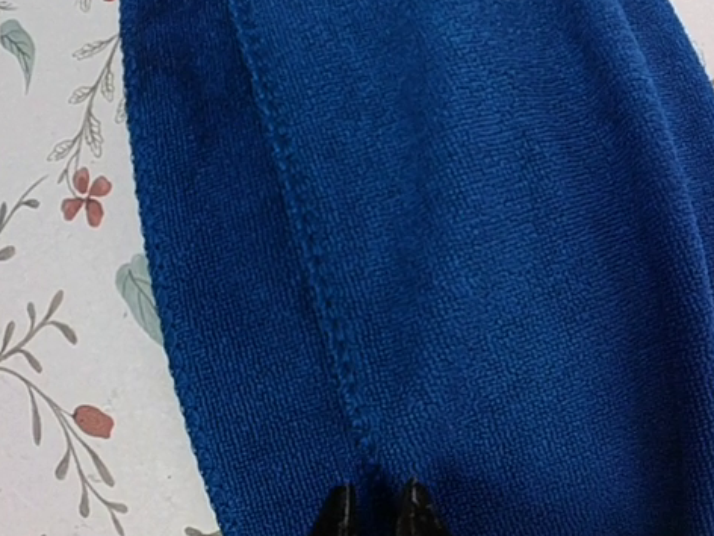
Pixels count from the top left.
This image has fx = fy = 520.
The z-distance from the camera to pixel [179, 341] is 0.11 m.
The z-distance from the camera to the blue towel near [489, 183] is 0.11 m.
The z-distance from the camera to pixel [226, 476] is 0.10 m.
